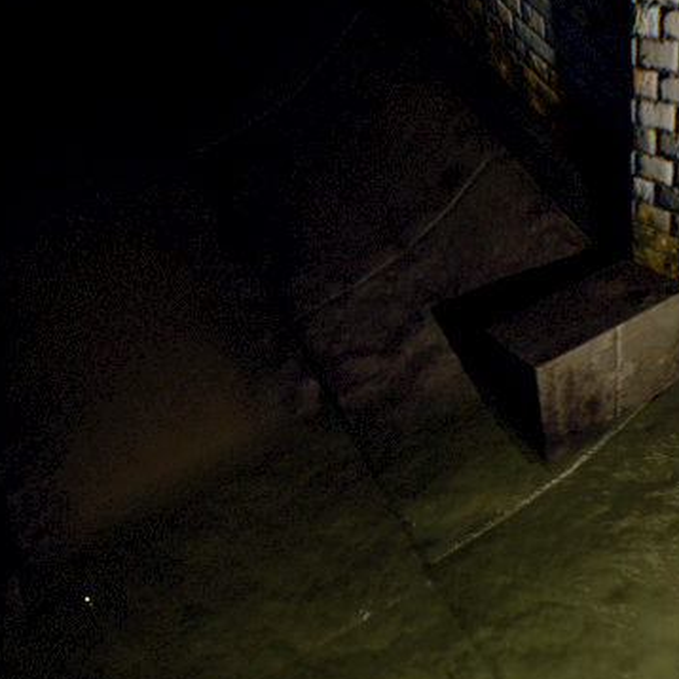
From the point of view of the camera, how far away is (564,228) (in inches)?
116

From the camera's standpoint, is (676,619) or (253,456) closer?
(676,619)

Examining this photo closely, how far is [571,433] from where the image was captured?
7.83ft

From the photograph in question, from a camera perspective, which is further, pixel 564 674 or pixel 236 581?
pixel 236 581

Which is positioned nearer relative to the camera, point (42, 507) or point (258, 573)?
point (258, 573)

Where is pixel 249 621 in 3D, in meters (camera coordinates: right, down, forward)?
(-0.40, 1.24, 2.54)

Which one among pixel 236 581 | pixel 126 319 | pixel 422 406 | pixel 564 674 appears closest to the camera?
pixel 564 674

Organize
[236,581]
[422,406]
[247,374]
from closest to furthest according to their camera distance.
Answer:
[236,581] → [422,406] → [247,374]

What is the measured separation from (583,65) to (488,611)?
7.35ft

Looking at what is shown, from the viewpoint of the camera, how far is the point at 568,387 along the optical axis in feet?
7.39

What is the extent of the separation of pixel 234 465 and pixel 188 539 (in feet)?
1.33

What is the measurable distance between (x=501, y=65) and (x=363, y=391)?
5.73ft

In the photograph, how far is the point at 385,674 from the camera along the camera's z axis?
2291 millimetres

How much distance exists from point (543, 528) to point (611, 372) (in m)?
0.69

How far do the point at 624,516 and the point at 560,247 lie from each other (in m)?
1.26

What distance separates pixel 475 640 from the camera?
2304 mm

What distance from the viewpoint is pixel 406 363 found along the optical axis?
2982 millimetres

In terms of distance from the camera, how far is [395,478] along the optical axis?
270cm

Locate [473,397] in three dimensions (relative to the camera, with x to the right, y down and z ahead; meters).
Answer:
(0.62, 0.28, 2.83)

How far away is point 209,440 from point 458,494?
49.1 inches

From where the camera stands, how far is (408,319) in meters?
3.09

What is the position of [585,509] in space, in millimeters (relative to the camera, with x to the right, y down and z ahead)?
(1006, 705, 2429)

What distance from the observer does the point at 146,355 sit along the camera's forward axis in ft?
10.8
